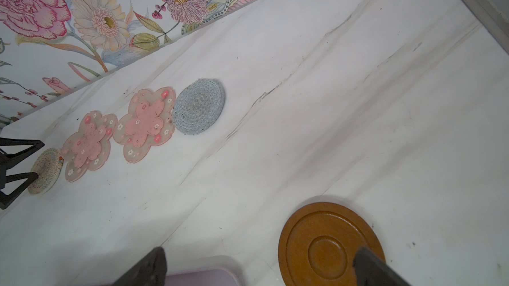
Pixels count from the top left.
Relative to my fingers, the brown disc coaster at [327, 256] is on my right.
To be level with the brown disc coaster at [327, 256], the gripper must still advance 3.0 in.
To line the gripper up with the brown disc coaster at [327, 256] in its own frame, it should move 3.1 in to the right and 4.2 in down.
